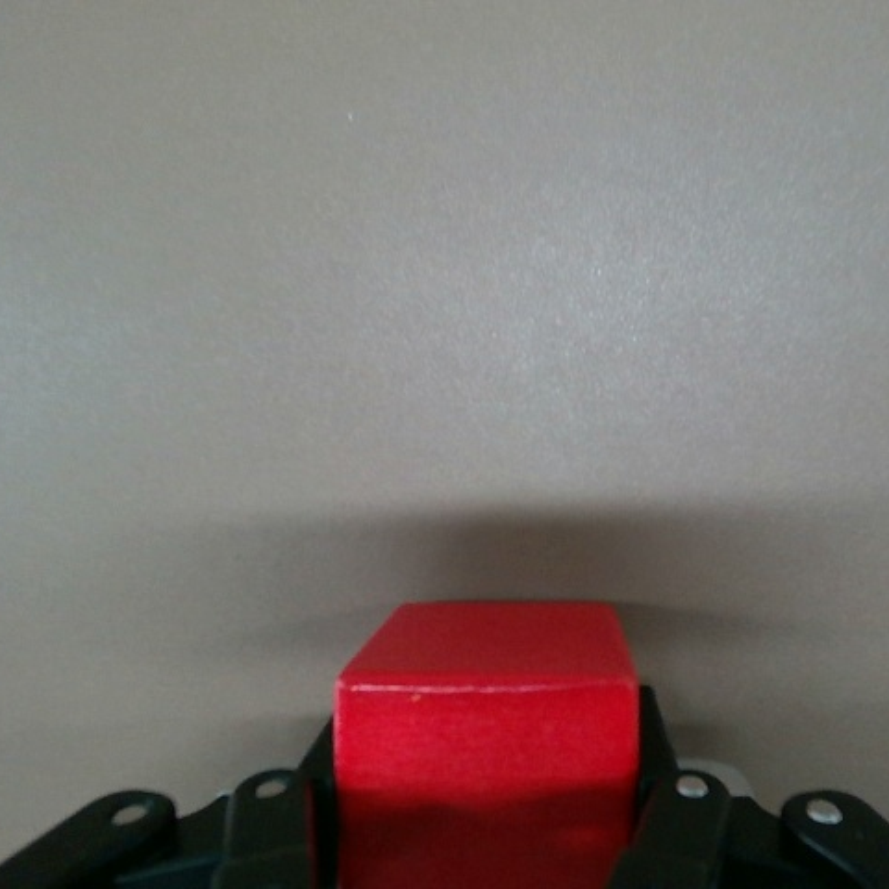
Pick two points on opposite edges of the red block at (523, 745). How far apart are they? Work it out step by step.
True size: about 4.9 cm
Opposite edges: (336, 745), (636, 745)
Apparent size = 636 - 336 = 300 px
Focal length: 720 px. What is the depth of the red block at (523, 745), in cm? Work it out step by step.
Distance from the camera = focal length * true size / apparent size = 720 * 4.9 / 300 = 11.8 cm
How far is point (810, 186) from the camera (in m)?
0.158
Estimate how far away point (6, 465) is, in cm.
17.0
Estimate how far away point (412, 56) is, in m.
0.162
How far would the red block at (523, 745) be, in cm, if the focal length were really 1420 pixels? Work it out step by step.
Distance from the camera = focal length * true size / apparent size = 1420 * 4.9 / 300 = 23.2 cm
